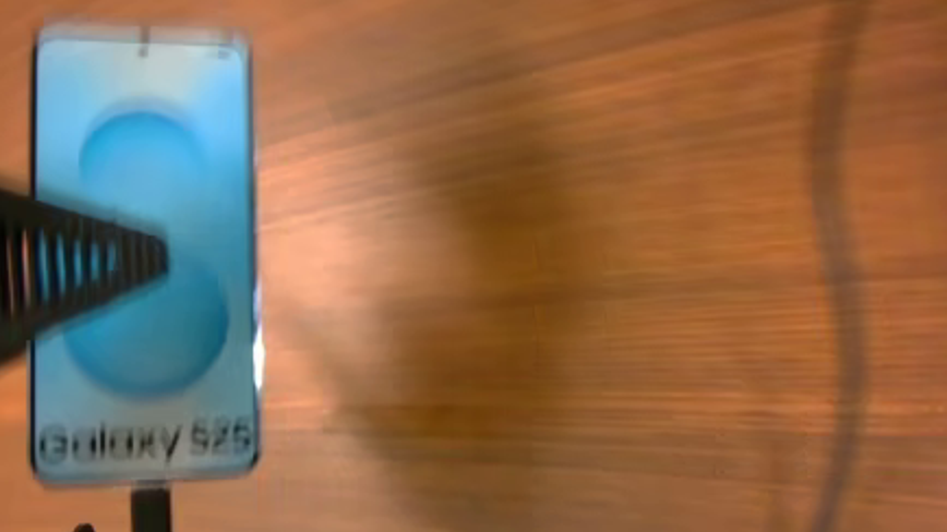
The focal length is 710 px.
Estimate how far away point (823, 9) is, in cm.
25.2
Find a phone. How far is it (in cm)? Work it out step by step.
Position in the image: (147, 369)
Opposite edges: (145, 27), (145, 480)
Size in the image = 480 - 27 = 453 px
Real size ~ 14.5 cm
Distance = focal length * real size / size in the image = 710 * 14.5 / 453 = 22.7 cm
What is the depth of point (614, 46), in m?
0.291
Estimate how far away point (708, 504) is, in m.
0.263
